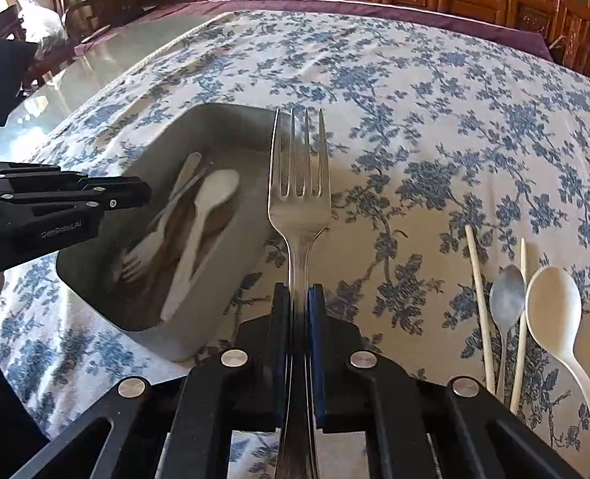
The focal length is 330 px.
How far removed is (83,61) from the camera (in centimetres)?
66.3

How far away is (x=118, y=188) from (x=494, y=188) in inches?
12.26

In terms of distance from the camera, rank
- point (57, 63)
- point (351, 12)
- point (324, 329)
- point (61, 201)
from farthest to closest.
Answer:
point (57, 63), point (351, 12), point (61, 201), point (324, 329)

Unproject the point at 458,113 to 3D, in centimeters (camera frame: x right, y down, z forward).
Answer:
(19.2, -14.4, 33.1)

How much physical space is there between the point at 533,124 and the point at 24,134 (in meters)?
0.843

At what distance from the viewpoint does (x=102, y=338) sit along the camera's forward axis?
216 mm

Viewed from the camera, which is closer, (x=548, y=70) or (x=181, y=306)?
(x=181, y=306)

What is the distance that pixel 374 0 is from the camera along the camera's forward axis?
3.314 feet

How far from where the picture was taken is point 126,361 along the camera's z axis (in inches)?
8.08

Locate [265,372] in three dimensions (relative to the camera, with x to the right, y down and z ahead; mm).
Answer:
(-8, 35, 82)

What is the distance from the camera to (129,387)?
2.70 inches

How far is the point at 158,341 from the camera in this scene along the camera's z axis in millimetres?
172

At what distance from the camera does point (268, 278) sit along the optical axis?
0.779 ft

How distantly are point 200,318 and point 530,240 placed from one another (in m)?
0.262

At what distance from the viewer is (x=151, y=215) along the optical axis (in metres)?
0.280

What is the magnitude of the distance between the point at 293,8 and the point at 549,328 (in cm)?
124.0

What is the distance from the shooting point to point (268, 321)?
103mm

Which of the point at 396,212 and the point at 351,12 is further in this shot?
the point at 351,12

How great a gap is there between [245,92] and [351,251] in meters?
0.276

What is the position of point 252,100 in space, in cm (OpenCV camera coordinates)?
(-5.3, -17.2, 38.4)

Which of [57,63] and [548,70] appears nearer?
[548,70]

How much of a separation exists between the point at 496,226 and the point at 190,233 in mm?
256

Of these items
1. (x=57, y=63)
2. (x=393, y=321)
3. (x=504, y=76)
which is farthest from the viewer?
(x=57, y=63)
